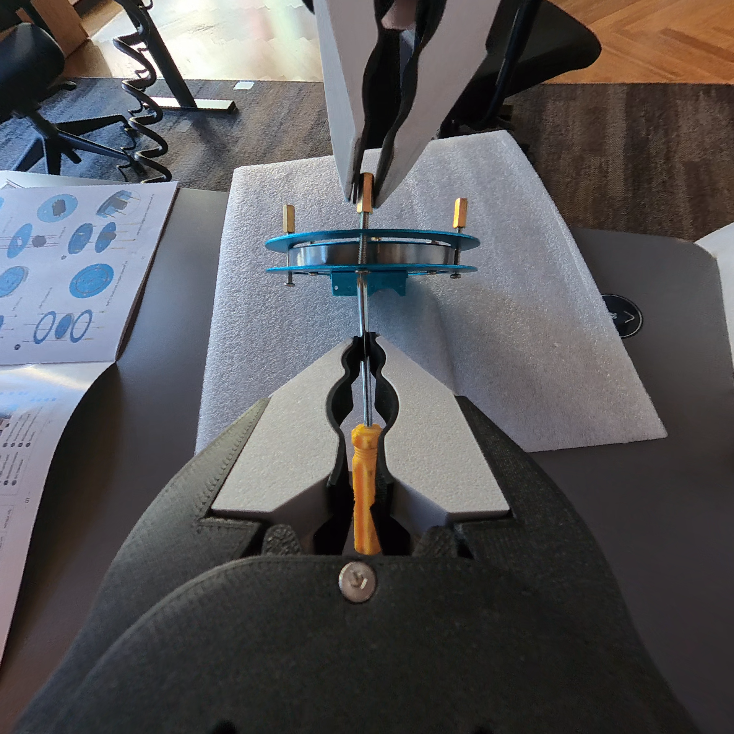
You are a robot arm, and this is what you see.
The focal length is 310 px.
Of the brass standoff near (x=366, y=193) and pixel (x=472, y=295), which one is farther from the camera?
Pixel (x=472, y=295)
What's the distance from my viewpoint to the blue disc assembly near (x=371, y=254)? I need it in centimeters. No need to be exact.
13 cm
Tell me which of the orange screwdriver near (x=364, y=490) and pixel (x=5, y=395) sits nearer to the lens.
The orange screwdriver near (x=364, y=490)
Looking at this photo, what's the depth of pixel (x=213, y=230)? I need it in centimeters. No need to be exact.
29 cm
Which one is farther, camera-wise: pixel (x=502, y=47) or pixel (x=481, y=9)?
Pixel (x=502, y=47)
